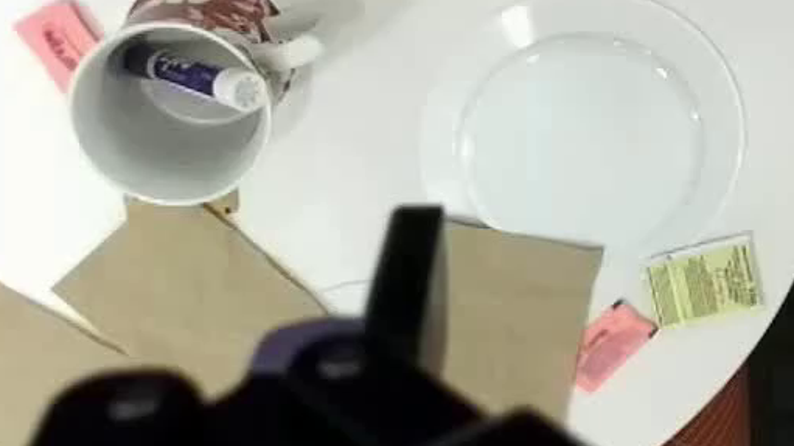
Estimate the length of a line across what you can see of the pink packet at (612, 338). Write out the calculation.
True span ≈ 5.8 cm
Endpoints: (576, 374), (638, 313)
Span in pixels = √((638 - 576)² + (374 - 313)²) = 87 px
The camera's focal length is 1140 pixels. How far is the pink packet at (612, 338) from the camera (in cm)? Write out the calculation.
Depth = focal length × true span / span in pixels = 1140 × 5.8 / 87 = 76.0 cm
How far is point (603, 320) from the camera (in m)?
0.724
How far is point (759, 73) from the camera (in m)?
0.667
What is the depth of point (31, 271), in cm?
66.2
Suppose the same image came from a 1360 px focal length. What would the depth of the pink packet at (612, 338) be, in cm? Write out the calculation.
Depth = focal length × true span / span in pixels = 1360 × 5.8 / 87 = 90.7 cm
